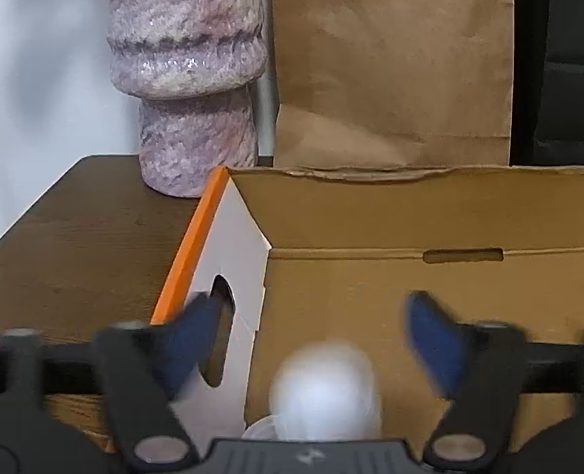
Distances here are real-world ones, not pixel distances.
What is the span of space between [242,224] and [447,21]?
0.745ft

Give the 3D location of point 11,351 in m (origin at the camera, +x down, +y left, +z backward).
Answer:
(0.023, 0.054, -0.086)

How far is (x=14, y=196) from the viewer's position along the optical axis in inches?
23.83

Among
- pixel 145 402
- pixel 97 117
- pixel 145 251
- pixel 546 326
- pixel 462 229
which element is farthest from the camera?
pixel 97 117

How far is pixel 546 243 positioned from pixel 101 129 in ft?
1.52

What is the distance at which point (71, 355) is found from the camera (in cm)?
9.1

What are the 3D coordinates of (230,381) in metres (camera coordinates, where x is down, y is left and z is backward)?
(0.070, 0.030, -0.236)

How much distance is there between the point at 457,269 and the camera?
332mm

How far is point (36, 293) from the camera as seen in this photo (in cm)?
32.4

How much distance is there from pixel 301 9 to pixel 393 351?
0.28m

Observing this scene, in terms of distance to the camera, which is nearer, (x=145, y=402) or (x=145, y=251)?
(x=145, y=402)

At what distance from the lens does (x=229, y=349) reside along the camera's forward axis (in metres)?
0.25

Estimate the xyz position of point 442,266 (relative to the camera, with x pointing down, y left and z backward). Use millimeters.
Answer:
(21, -102, -336)

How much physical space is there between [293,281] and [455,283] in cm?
10.6

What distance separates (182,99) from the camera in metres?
0.39

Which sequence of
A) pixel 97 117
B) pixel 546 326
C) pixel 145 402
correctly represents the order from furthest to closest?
1. pixel 97 117
2. pixel 546 326
3. pixel 145 402

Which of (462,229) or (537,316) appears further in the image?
(462,229)

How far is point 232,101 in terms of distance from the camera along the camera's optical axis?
1.336ft

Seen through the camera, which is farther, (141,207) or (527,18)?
(141,207)

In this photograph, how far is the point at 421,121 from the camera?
1.314 ft

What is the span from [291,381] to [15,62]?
48.6 centimetres

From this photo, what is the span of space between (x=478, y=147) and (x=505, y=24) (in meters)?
0.11

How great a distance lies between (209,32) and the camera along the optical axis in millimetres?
346
